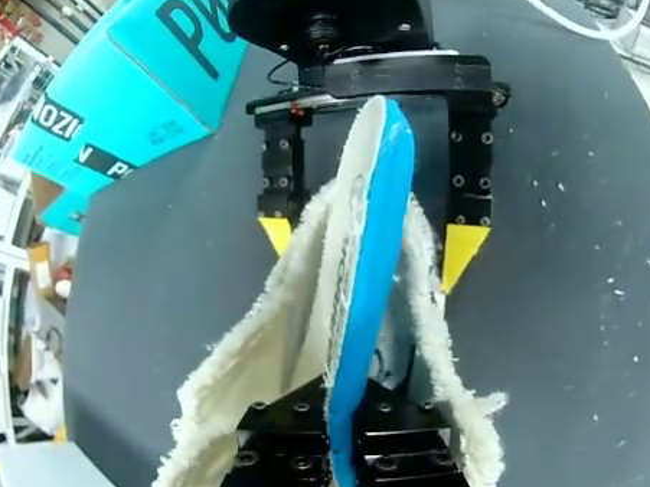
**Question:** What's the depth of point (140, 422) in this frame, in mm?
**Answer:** about 195mm

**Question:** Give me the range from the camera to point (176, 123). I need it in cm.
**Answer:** about 24.7cm

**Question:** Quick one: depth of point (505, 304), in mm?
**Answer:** about 144mm

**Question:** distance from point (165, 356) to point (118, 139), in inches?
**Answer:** about 8.8in

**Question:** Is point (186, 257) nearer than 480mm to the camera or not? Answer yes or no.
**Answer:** yes

